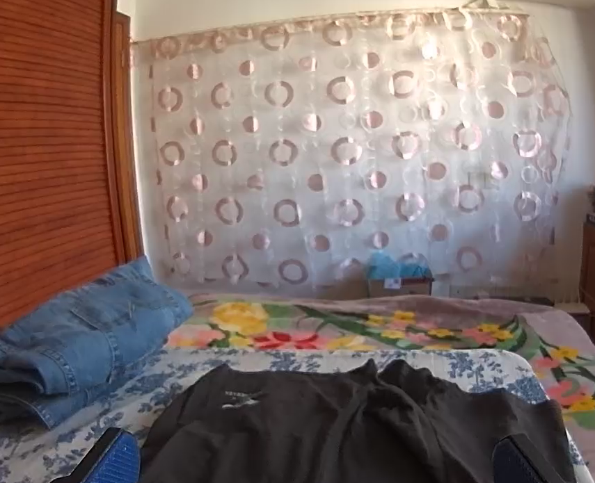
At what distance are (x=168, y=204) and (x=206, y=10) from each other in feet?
3.841

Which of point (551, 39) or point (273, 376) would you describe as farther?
point (551, 39)

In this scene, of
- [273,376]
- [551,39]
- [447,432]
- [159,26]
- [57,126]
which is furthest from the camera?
[159,26]

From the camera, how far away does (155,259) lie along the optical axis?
2.494 metres

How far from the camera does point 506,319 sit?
131.7cm

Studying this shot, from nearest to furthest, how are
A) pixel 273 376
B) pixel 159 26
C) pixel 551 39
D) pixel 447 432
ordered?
1. pixel 447 432
2. pixel 273 376
3. pixel 551 39
4. pixel 159 26

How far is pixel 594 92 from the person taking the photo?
180.4 cm

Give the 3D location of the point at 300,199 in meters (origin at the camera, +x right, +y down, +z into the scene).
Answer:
(0.014, -0.220, 2.253)

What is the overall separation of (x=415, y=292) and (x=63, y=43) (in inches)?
70.31

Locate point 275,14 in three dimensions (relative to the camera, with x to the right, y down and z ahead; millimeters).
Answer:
(-127, -1256, 2129)

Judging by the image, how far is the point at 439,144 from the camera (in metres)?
2.052

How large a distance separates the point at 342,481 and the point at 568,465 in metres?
0.197

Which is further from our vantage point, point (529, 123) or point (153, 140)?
point (153, 140)

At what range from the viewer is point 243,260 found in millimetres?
2372

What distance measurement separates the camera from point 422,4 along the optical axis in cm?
194.8

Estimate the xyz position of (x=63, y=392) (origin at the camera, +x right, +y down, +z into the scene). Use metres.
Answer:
(-0.245, 0.146, 0.378)

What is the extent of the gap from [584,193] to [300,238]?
155.5 centimetres

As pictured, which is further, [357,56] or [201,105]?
[201,105]

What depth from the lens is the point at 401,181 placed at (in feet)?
7.004

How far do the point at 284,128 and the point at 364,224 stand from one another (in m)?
0.649

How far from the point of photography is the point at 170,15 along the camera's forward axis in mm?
2248

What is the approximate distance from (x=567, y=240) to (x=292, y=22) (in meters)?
1.849

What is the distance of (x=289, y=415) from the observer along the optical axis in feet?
1.283
